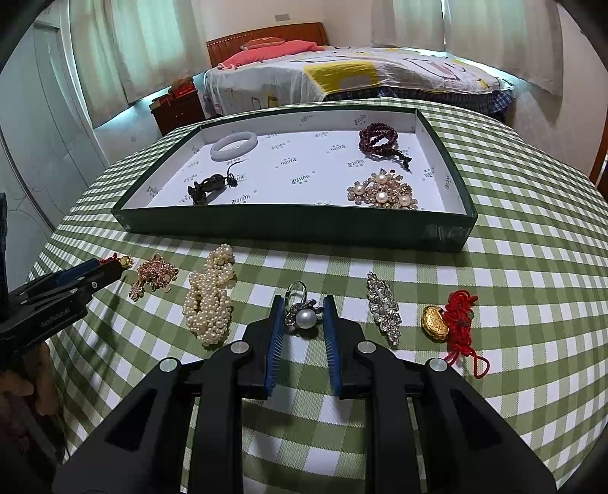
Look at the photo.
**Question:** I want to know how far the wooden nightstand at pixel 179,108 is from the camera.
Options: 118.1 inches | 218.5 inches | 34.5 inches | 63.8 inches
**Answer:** 63.8 inches

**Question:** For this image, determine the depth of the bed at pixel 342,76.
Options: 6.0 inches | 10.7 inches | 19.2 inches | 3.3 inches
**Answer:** 19.2 inches

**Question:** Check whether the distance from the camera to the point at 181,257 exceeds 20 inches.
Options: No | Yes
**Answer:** No

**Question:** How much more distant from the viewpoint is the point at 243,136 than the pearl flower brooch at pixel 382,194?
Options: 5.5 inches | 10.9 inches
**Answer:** 5.5 inches

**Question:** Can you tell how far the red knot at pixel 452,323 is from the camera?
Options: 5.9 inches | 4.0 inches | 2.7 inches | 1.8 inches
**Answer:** 4.0 inches

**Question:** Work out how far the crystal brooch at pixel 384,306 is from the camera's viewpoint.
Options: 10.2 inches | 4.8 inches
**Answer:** 4.8 inches

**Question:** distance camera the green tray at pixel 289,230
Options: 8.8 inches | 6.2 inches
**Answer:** 6.2 inches

